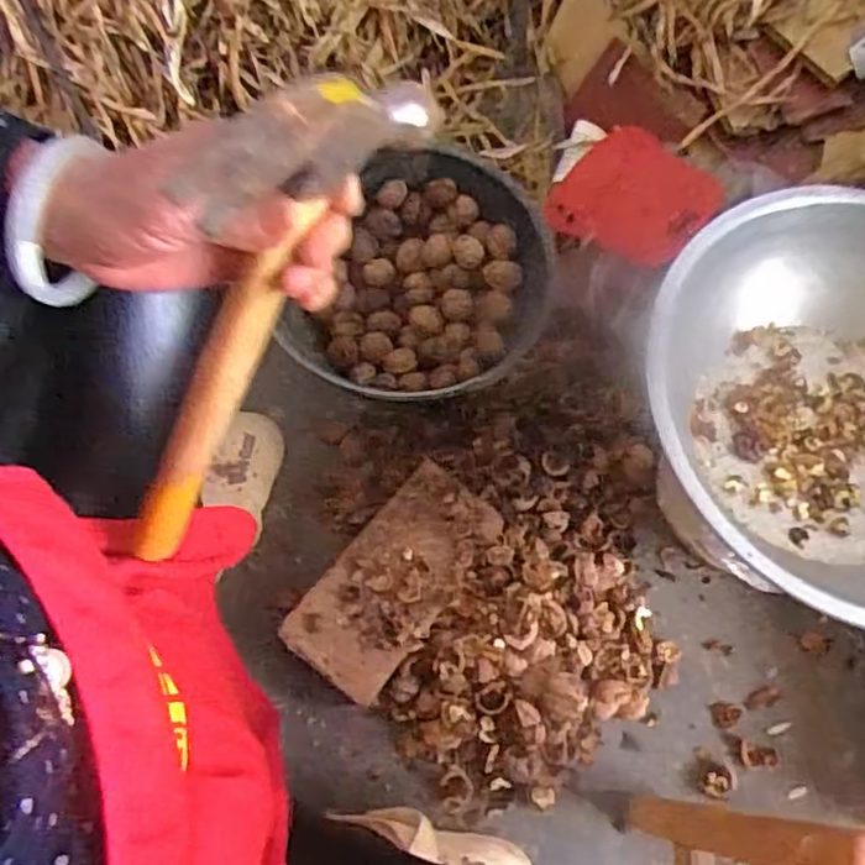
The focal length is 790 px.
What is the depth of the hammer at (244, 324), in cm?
41.9
